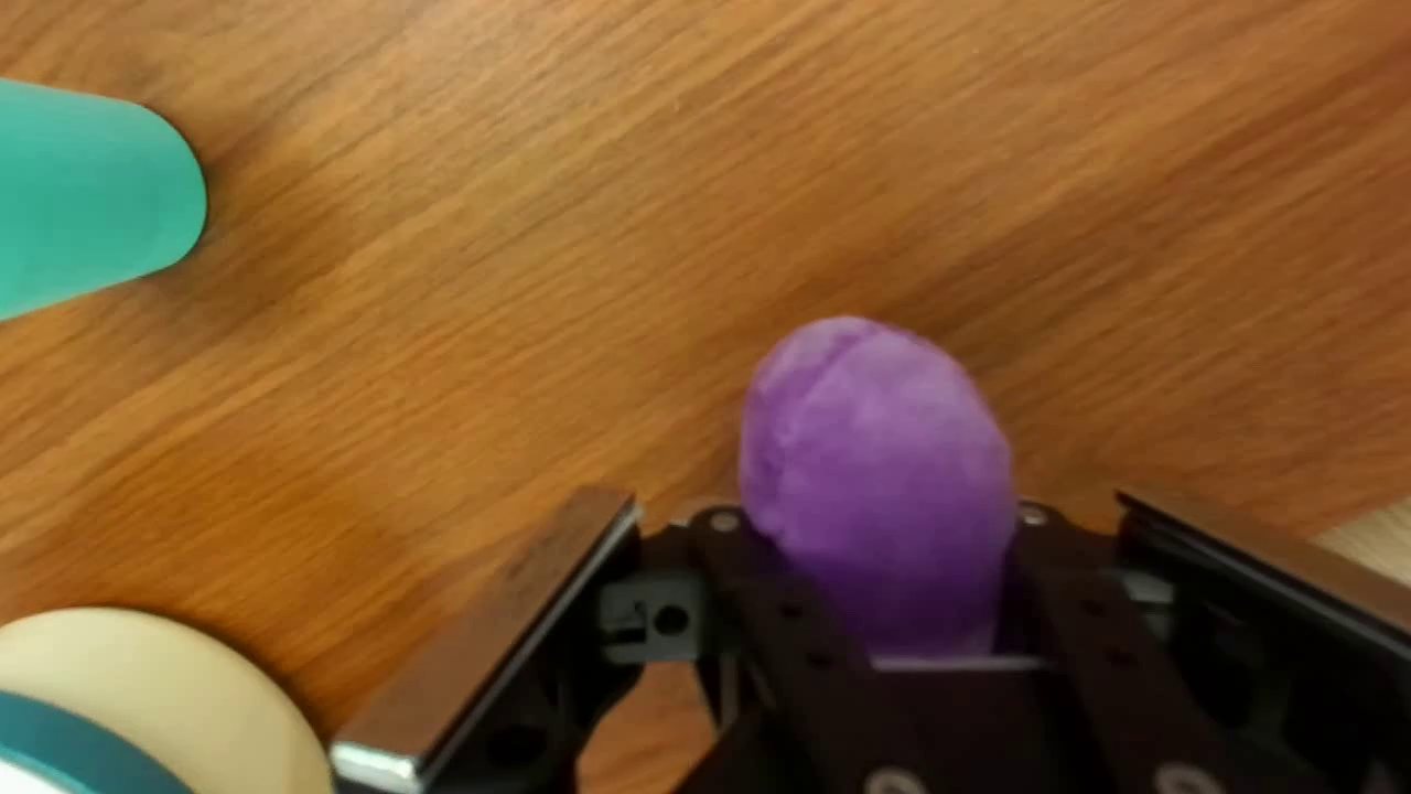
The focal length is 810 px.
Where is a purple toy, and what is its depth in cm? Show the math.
Location: (874, 450)
Endpoints: (741, 483), (1012, 491)
Apparent size = √((1012 - 741)² + (491 - 483)²) = 271 px
True size ≈ 4.2 cm
Depth = focal length · true size / apparent size = 810 · 4.2 / 271 = 12.6 cm
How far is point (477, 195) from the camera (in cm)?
17.8
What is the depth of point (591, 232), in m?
0.179
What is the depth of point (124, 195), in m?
0.157
